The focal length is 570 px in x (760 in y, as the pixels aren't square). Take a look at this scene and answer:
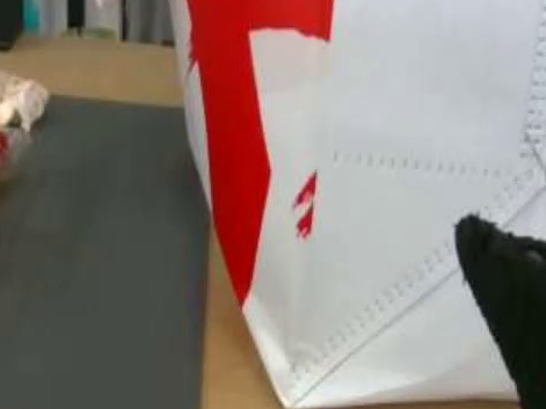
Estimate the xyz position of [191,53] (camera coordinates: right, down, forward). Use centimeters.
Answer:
(-4.4, -6.1, 30.5)

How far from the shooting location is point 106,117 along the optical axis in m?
0.555

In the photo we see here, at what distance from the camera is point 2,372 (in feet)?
0.873

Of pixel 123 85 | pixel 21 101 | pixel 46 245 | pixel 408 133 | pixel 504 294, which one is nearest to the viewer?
pixel 504 294

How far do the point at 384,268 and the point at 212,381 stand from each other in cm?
9.9

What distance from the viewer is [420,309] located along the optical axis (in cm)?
27.9

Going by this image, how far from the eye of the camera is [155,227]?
16.03 inches

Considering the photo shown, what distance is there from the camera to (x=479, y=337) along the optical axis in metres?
0.291

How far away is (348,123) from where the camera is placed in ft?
0.828

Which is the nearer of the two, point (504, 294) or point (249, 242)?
point (504, 294)

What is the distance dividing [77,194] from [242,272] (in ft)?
0.603

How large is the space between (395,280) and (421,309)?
18 millimetres

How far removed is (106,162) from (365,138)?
286 millimetres

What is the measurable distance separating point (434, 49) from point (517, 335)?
152mm

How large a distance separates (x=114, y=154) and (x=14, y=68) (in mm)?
252

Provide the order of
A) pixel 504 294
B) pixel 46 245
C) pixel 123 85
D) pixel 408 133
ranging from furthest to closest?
1. pixel 123 85
2. pixel 46 245
3. pixel 408 133
4. pixel 504 294

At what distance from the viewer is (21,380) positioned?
0.265 metres

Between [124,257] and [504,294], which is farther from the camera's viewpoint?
[124,257]

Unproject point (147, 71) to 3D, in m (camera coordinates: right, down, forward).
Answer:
(-0.159, -0.127, 0.706)

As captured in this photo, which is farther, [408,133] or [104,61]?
[104,61]

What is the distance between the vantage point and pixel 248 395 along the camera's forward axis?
293 millimetres

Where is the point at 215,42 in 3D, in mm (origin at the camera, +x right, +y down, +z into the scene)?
(-29, -60, 279)

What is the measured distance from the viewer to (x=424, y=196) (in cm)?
26.5
